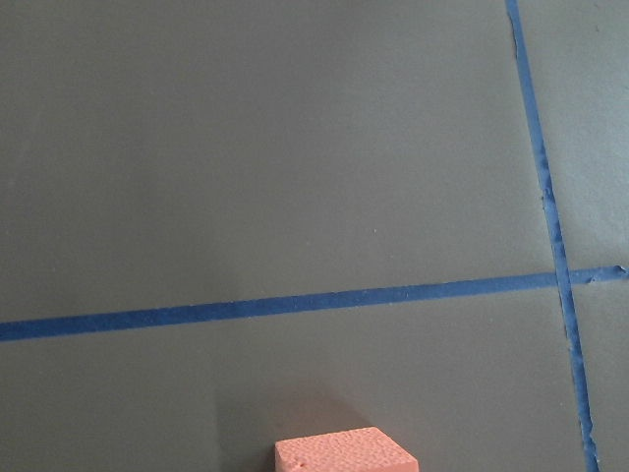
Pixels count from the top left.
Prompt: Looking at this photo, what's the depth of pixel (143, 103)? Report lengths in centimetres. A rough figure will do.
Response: 30

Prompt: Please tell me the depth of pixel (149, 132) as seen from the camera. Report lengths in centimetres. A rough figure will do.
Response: 30

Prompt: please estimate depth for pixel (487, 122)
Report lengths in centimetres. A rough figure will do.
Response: 34

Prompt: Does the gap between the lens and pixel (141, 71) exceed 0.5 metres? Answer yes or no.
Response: No

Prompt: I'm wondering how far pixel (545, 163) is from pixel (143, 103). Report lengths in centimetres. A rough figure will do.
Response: 29

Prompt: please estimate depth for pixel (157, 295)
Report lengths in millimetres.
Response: 279

